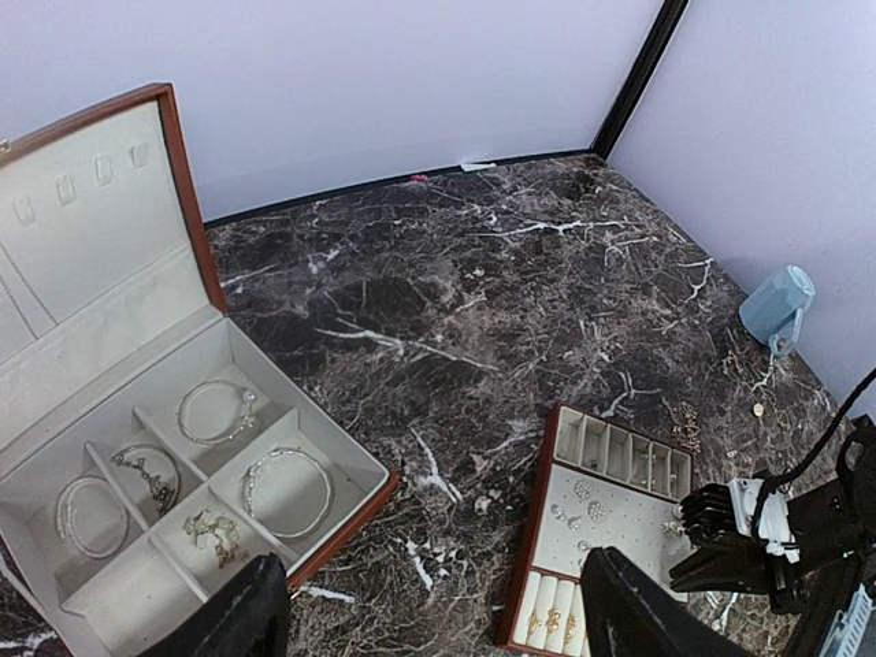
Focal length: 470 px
Question: Find the marble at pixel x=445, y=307 in the image. Is the box at pixel x=123, y=355 to the right or left of it?
Answer: left

Question: Is the gripper's fingertip position short of the marble after moving 200 millimeters forward? (Y/N)
Answer: Y

Question: Benchmarked against the box at pixel x=123, y=355, is the marble farther or closer from the viewer's standpoint?
Answer: farther

